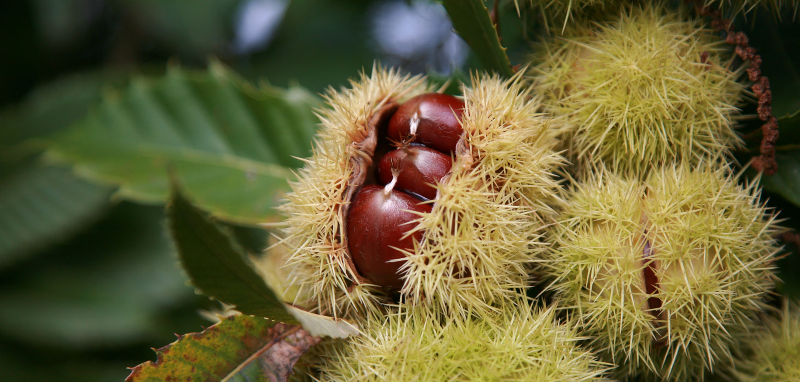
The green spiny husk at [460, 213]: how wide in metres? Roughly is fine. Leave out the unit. 0.07
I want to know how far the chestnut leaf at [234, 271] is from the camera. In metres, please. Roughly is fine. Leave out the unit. 0.12
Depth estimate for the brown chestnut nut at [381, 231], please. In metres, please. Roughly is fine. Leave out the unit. 0.14
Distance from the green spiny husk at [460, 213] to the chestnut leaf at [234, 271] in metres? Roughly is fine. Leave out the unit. 0.05
